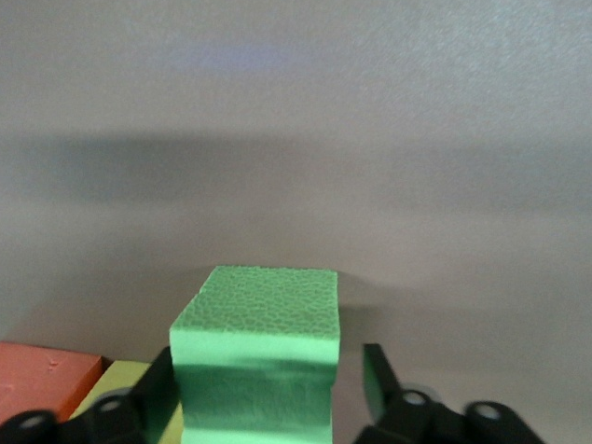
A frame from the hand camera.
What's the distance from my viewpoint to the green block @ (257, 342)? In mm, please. Depth: 121 mm.
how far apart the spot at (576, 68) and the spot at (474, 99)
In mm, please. That's roughly 39 mm.
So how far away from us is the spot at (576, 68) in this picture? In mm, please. About 142 mm.
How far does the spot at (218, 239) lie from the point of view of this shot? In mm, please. Depth: 177 mm.
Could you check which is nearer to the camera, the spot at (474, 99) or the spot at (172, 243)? The spot at (474, 99) is closer.
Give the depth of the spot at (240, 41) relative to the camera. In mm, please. Roughly 148 mm from the viewpoint.
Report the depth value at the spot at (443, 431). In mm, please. Depth: 100 mm.
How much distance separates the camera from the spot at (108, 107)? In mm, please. The depth is 161 mm.
